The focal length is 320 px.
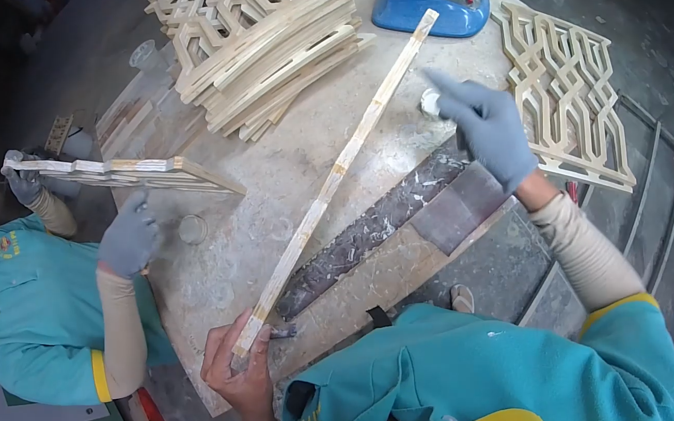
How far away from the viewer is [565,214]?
0.26 metres

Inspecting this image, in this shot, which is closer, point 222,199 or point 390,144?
point 390,144

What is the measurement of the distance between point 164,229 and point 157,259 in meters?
0.08

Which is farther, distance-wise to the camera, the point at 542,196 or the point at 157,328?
the point at 157,328

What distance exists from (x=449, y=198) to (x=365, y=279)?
0.712 feet

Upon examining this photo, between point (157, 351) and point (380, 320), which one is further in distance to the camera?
point (157, 351)

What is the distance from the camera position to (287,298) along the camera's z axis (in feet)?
1.99

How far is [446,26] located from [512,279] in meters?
1.10

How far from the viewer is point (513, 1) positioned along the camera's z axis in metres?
0.63

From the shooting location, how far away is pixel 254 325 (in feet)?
0.99

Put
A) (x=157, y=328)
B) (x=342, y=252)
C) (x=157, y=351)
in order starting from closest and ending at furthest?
(x=342, y=252) < (x=157, y=328) < (x=157, y=351)

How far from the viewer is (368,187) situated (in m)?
0.61

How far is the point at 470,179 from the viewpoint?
554 mm

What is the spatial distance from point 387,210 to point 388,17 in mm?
466

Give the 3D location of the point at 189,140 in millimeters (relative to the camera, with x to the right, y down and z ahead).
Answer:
(-385, -183, 752)

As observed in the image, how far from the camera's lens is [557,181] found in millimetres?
1236

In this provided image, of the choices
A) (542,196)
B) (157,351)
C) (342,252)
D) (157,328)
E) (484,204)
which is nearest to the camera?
(542,196)

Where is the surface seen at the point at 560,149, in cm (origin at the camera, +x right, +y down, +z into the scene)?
(42.3, -12.0, 48.6)

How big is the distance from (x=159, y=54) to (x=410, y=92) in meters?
0.71

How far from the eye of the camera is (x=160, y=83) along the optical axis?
822 mm

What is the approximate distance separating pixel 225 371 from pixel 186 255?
18.36 inches

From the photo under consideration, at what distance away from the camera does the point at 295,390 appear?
0.910 feet

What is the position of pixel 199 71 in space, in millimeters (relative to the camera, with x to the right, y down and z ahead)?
(-224, -225, 445)
